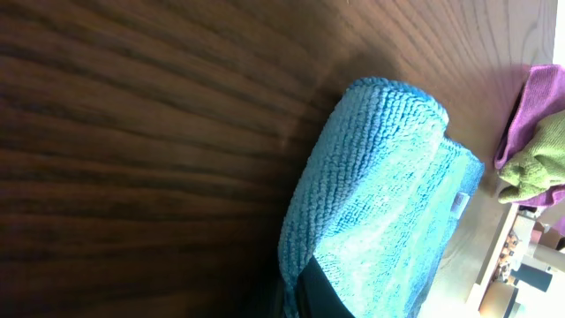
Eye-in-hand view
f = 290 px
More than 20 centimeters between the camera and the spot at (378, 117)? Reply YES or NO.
NO
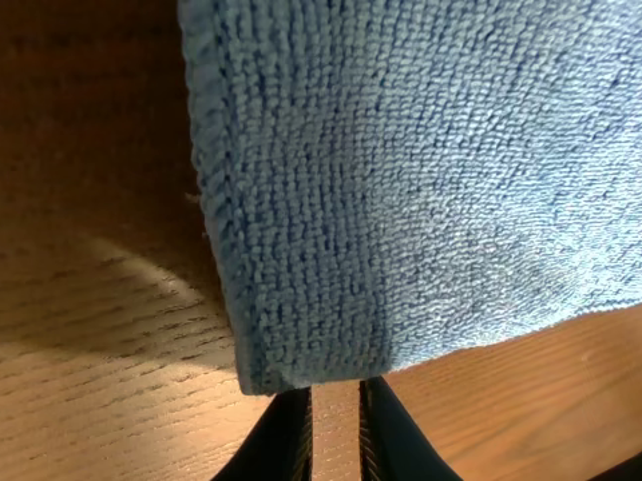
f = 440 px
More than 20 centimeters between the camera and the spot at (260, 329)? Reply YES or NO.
NO
